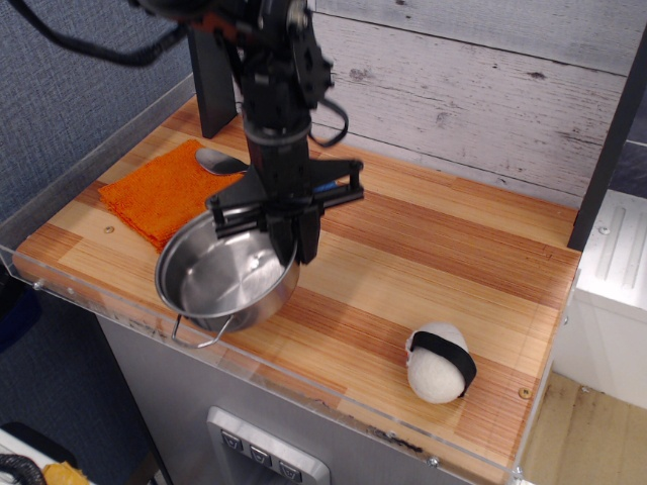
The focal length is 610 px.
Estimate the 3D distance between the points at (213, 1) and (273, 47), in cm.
6.8
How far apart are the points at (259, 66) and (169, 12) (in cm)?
10.2
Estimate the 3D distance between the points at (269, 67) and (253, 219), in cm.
10.2
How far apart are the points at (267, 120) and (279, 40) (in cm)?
5.9
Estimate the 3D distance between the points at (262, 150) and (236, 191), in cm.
4.2
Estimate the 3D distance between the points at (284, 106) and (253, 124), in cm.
2.7
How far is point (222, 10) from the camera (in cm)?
25.5
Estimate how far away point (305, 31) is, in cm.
31.0
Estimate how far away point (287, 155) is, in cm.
36.0
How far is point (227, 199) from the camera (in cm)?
37.8
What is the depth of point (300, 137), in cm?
34.7
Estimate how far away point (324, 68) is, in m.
0.345
